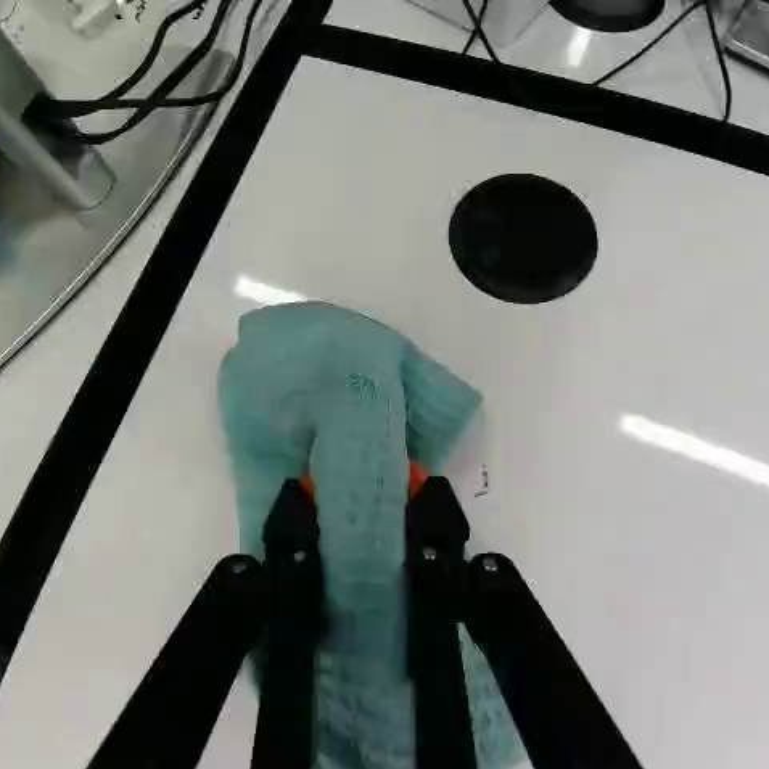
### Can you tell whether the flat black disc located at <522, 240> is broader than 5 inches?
No.

